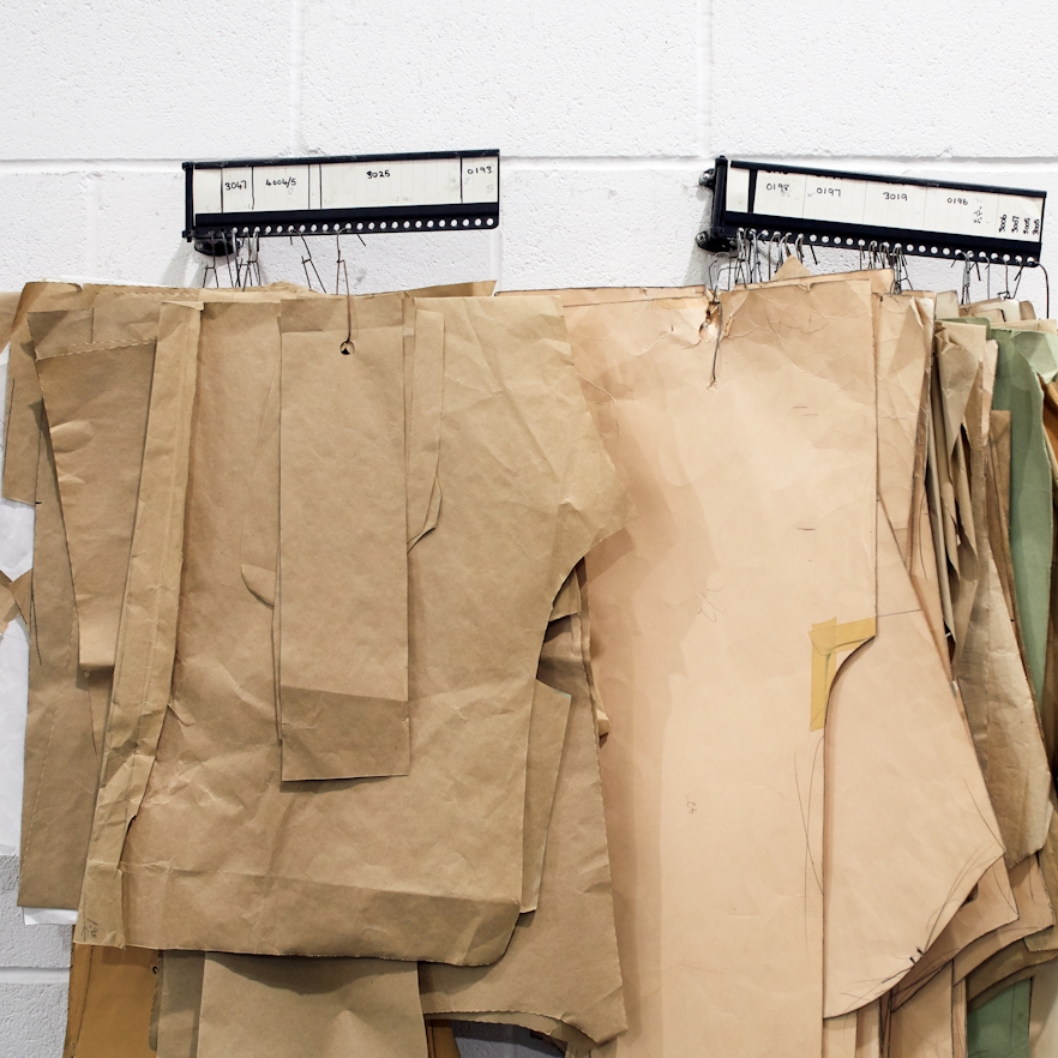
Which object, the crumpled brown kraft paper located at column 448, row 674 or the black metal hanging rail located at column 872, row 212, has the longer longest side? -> crumpled brown kraft paper
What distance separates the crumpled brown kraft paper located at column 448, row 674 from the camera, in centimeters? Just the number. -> 108.4
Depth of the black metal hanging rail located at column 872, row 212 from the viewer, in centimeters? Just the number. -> 123.2
